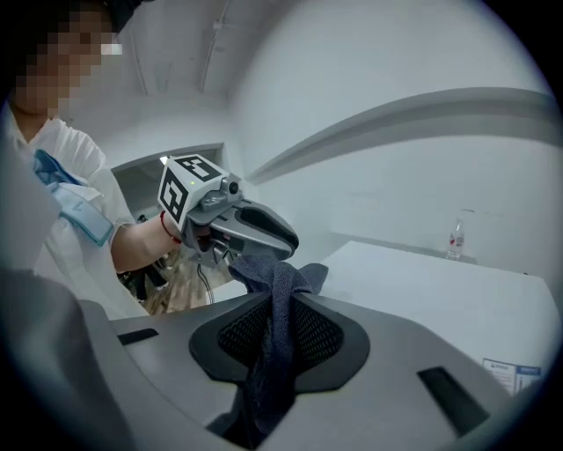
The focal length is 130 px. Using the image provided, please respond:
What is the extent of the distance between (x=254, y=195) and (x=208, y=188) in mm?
1990

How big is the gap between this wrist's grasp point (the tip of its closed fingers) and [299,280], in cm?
2.5

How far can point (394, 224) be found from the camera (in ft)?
2.13

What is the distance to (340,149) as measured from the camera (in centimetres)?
77.1

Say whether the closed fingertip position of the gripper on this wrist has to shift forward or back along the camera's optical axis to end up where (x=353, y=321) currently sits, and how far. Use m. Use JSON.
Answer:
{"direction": "back", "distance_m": 0.050}

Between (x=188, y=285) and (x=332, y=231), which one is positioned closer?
(x=332, y=231)

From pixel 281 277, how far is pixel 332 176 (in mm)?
975

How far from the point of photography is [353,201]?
0.84 m

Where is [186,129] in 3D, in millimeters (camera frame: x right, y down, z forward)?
(-1449, -1515, 1474)

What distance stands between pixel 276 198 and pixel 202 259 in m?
1.50

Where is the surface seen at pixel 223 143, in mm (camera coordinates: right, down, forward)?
(-911, -1353, 1791)

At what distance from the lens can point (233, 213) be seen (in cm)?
17.7

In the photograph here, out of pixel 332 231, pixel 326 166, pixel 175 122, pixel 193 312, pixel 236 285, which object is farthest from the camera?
pixel 175 122

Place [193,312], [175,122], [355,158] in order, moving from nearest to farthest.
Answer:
1. [193,312]
2. [355,158]
3. [175,122]

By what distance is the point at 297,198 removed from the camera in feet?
4.32

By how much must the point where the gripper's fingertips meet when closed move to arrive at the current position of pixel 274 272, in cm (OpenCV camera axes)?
(0.1, -1.4, 0.9)

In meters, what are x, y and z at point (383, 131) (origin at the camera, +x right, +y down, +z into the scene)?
(0.551, -0.527, 0.519)

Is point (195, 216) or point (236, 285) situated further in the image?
point (236, 285)

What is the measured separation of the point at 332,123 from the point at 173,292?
121.53 inches

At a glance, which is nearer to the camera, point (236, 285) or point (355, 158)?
point (236, 285)

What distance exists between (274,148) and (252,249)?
1.24 m

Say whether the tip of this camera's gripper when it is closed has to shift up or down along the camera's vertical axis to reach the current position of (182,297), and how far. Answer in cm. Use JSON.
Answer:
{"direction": "down", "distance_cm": 106.5}

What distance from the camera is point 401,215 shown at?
1.966 feet

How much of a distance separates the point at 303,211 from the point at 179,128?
222.3cm

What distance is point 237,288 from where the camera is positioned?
592 millimetres

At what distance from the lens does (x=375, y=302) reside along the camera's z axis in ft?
0.47

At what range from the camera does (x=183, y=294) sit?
1793 millimetres
